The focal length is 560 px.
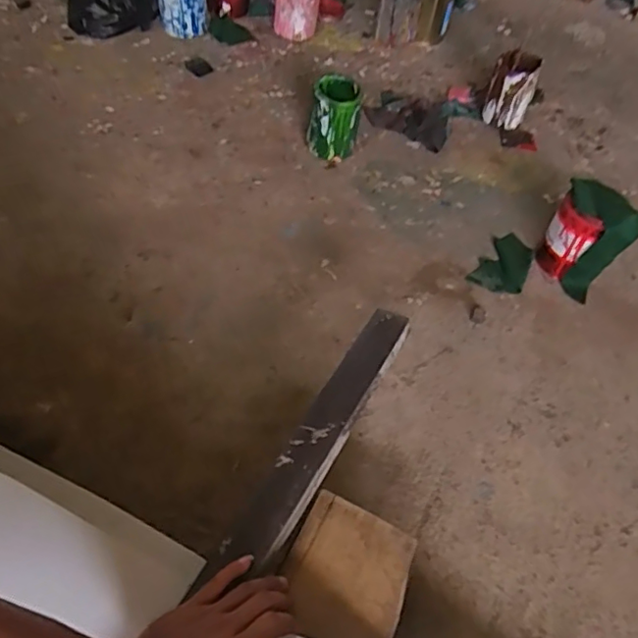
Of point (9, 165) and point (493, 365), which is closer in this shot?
point (493, 365)

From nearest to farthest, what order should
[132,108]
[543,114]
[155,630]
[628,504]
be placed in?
[155,630]
[628,504]
[132,108]
[543,114]

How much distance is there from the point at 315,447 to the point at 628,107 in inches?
46.50

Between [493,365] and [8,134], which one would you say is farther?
[8,134]

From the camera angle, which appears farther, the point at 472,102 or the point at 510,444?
the point at 472,102

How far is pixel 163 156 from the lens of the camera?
3.548ft

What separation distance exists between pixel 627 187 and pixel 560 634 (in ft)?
2.873

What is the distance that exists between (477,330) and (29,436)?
672mm

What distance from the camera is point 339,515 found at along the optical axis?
2.007 ft

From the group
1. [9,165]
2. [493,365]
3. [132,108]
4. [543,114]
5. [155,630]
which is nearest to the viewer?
[155,630]

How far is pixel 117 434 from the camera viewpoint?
2.460 feet

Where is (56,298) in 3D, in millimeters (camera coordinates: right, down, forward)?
(-395, -30, 837)

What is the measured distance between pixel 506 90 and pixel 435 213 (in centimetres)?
32.0

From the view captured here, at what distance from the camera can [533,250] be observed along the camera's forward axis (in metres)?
1.007

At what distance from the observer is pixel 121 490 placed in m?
0.713

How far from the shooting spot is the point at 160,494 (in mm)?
714

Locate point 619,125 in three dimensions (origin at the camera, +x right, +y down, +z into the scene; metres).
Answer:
(0.682, -0.439, 1.260)

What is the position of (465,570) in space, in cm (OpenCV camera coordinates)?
(18.0, 30.9, 68.2)

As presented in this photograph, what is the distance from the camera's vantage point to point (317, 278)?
940mm

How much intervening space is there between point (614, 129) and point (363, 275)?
2.442ft

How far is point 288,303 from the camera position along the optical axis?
90.7 centimetres

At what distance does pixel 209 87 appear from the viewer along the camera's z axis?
1.202 metres

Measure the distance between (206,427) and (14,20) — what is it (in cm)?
105.7
